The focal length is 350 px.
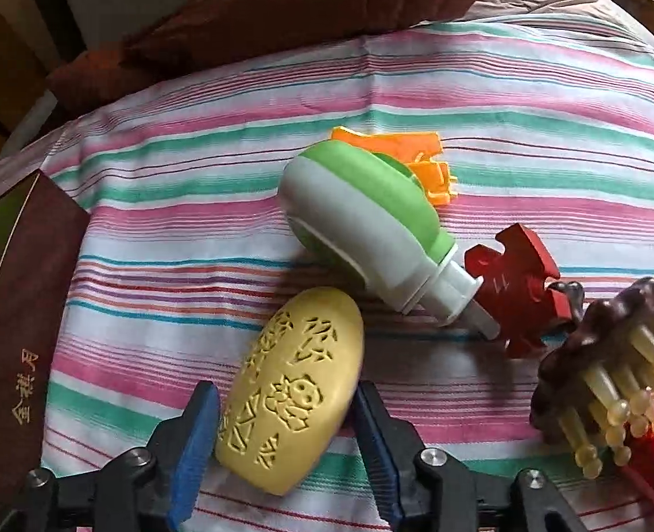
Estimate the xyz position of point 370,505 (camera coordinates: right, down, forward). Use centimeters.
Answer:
(1.8, 8.2, 10.2)

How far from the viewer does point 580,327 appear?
0.253 feet

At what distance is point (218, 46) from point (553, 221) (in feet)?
0.96

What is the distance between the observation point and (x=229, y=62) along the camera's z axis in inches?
10.93

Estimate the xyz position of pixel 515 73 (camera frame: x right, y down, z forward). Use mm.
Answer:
(140, -140, 202)

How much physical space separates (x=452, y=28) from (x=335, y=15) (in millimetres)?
102

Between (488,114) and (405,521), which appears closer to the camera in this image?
(405,521)

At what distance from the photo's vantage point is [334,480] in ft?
0.36

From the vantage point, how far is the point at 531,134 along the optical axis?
6.79 inches

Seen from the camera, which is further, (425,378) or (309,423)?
(425,378)

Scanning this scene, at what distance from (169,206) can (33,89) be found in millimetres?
1417

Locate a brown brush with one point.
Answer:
(608, 360)

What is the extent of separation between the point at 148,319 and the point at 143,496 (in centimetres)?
11.4

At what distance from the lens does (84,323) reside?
159 mm

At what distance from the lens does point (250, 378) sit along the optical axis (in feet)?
0.34

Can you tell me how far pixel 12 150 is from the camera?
0.52 meters

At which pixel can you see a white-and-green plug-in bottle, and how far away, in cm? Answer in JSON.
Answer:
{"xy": [367, 234], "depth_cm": 10.7}

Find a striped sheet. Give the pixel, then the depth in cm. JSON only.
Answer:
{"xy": [494, 84], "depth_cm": 19.8}

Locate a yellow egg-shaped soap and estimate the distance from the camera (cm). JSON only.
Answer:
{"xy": [293, 394], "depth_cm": 9.8}

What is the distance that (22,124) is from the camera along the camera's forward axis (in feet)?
1.79

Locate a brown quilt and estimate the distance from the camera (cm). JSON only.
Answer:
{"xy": [293, 4], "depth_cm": 22.9}

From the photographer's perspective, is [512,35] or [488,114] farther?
[512,35]
